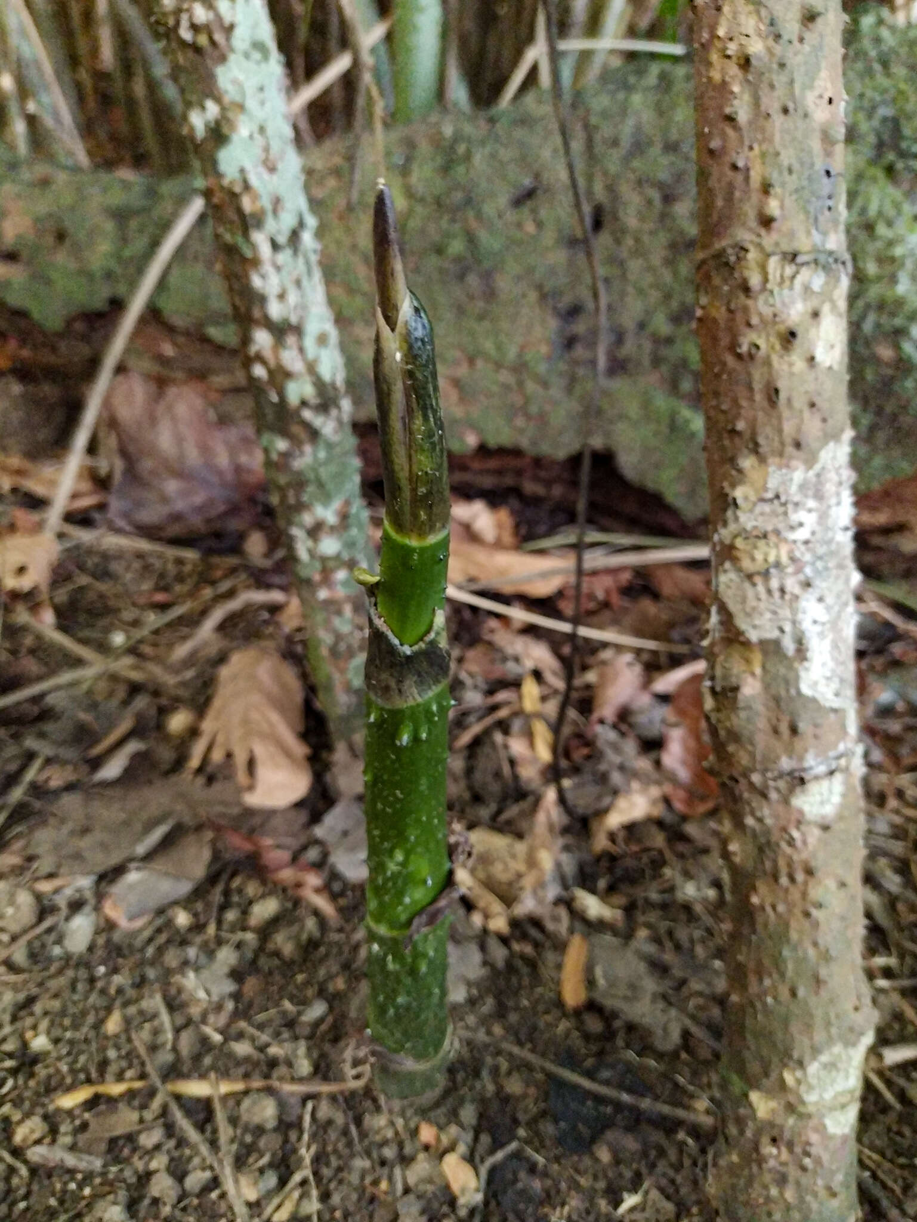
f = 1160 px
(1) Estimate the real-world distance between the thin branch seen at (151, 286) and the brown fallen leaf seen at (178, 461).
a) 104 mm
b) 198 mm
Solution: a)
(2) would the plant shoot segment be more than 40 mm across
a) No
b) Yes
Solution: a)
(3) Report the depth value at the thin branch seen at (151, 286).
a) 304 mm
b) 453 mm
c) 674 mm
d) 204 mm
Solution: c)
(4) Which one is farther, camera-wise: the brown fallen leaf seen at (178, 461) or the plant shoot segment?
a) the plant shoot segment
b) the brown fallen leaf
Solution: b)
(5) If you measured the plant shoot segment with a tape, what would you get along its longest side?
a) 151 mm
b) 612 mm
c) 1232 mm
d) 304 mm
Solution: d)
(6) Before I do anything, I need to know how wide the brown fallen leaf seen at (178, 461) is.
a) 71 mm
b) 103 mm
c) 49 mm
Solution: b)
